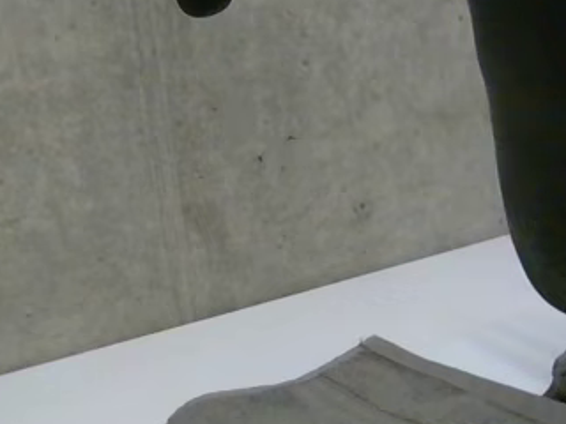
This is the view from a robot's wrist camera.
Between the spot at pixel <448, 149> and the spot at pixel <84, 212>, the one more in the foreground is the spot at pixel <84, 212>.
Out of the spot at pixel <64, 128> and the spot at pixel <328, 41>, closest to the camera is the spot at pixel <64, 128>.
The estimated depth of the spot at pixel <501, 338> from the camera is 66.0 centimeters.
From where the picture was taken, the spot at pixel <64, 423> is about 56.3 centimeters away.
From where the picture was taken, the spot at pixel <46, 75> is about 60.3 centimeters away.
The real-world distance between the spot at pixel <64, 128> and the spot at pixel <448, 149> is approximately 43.5 centimeters.
